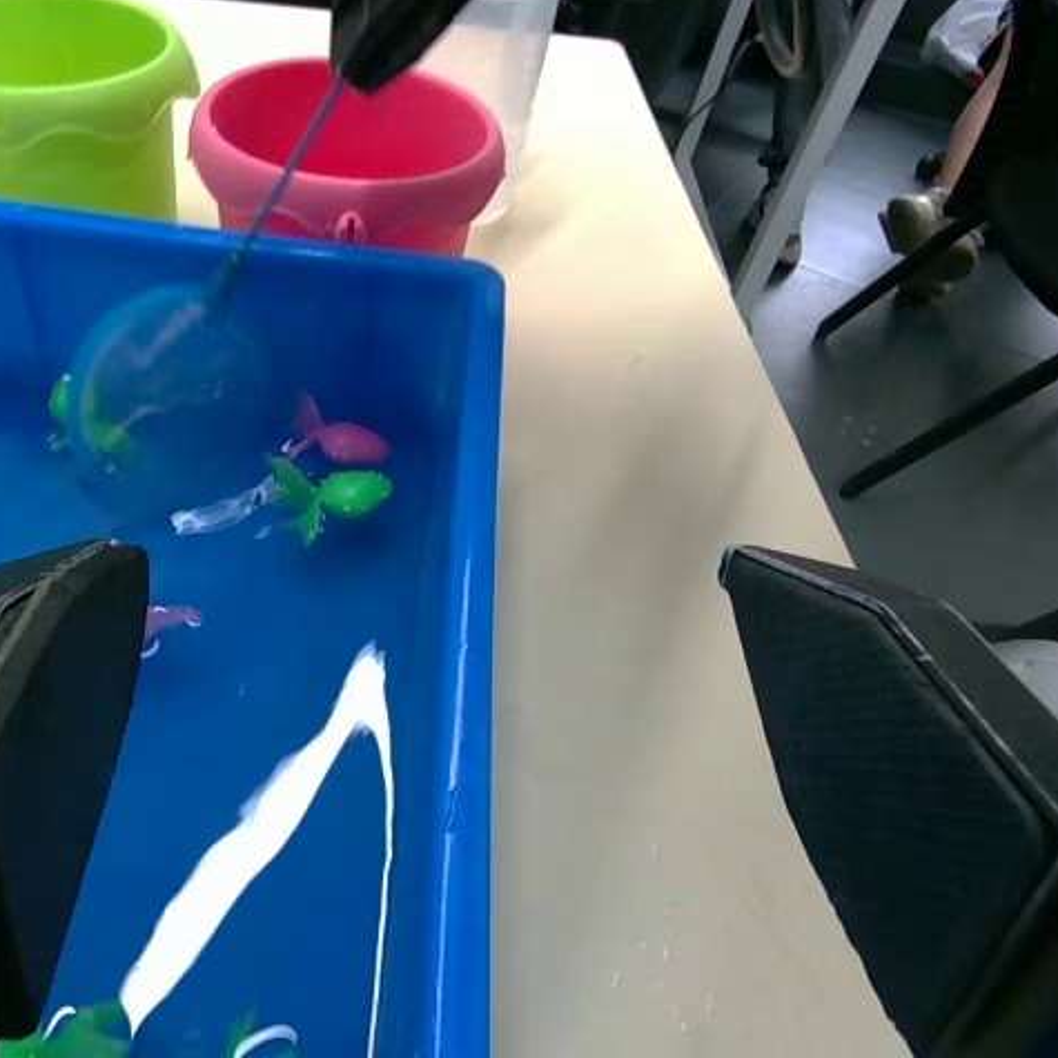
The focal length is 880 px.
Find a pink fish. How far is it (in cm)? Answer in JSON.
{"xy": [348, 444], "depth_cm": 27.4}
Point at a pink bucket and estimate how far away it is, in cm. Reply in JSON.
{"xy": [402, 183], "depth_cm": 26.3}
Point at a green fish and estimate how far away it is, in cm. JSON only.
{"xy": [353, 495], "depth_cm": 25.9}
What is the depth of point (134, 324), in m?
0.260
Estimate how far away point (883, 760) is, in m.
0.071
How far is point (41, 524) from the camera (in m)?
0.257
